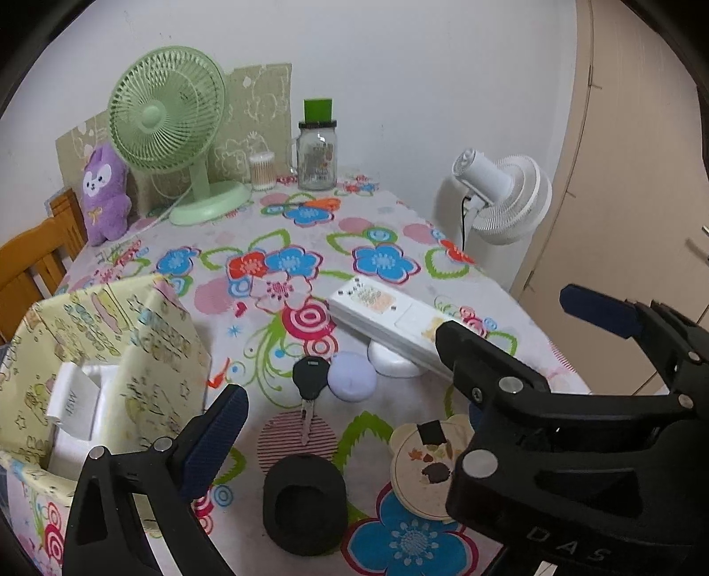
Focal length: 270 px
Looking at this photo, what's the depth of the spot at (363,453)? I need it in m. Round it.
0.17 m
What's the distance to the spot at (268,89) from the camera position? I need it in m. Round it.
0.42 m
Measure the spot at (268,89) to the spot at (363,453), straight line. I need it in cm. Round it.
65 cm
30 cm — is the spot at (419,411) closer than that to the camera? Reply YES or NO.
YES
